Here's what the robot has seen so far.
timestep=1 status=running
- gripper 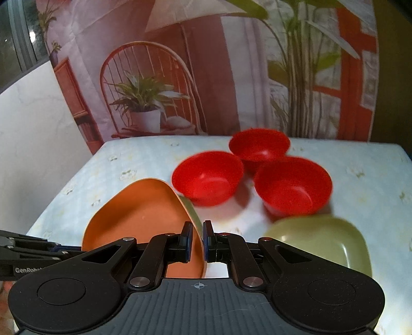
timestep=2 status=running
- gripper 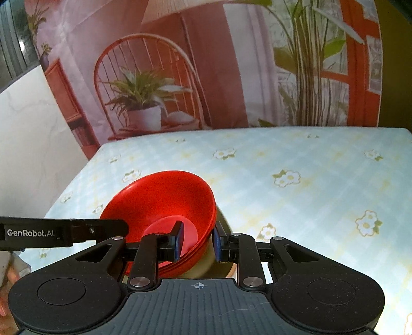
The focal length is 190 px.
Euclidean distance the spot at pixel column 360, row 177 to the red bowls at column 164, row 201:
310 millimetres
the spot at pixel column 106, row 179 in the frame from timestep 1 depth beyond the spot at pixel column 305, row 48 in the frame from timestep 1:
150 millimetres
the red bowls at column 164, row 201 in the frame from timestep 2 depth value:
200 millimetres
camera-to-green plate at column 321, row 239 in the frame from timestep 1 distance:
213 millimetres
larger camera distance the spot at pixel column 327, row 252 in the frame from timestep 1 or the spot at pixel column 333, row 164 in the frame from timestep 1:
the spot at pixel column 333, row 164 in the frame from timestep 1
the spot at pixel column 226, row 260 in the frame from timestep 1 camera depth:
91 millimetres
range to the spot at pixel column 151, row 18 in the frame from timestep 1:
390 millimetres
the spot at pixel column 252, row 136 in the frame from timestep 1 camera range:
389 millimetres
